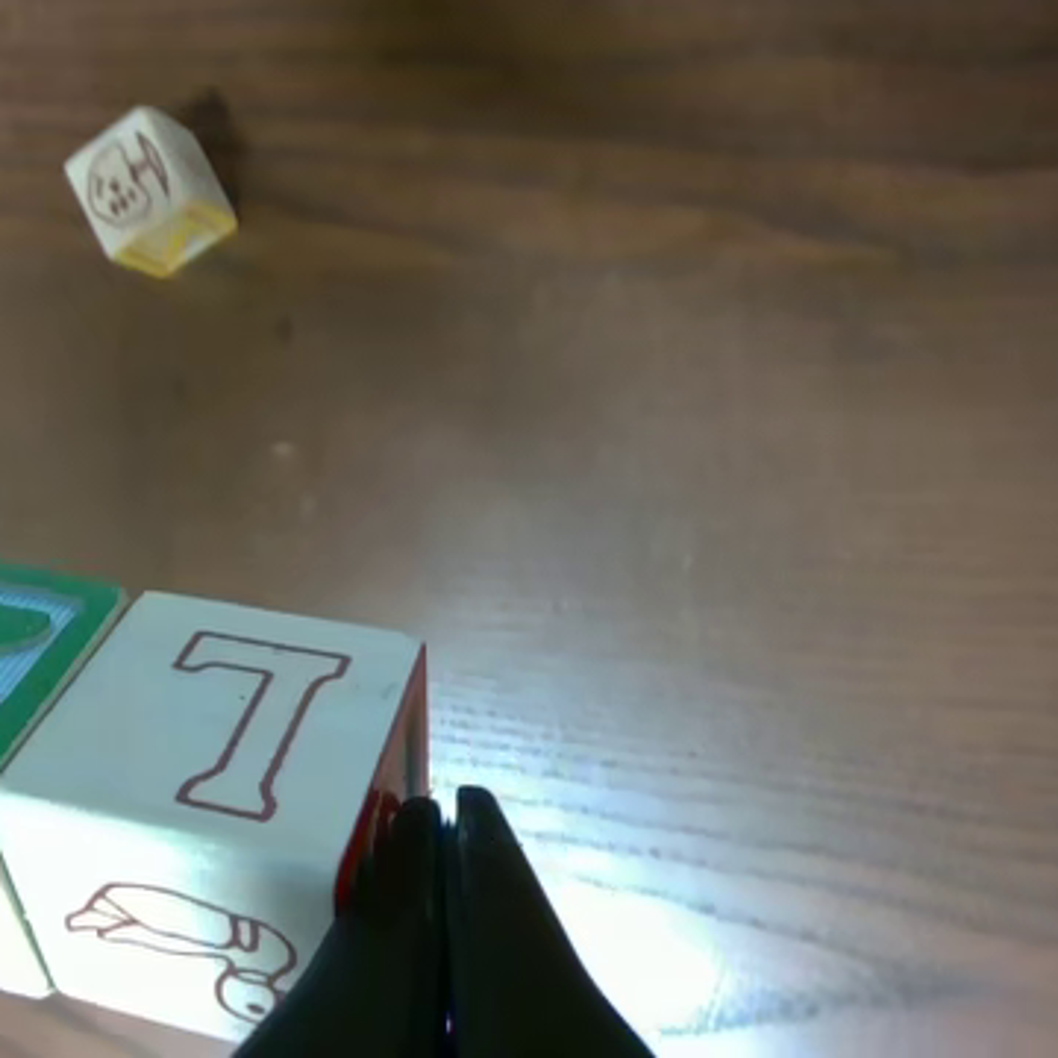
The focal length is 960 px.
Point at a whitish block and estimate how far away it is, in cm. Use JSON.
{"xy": [213, 774], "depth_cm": 7.7}
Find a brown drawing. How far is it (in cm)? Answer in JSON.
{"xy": [142, 915], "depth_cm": 7.9}
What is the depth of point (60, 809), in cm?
7.5
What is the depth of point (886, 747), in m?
0.238
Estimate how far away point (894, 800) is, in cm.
23.8
